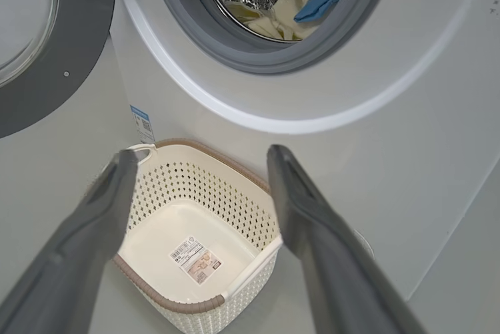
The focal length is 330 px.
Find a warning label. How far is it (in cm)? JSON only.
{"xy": [193, 256], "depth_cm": 59.1}
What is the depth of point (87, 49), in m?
0.53
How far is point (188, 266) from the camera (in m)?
0.57
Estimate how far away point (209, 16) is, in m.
0.51
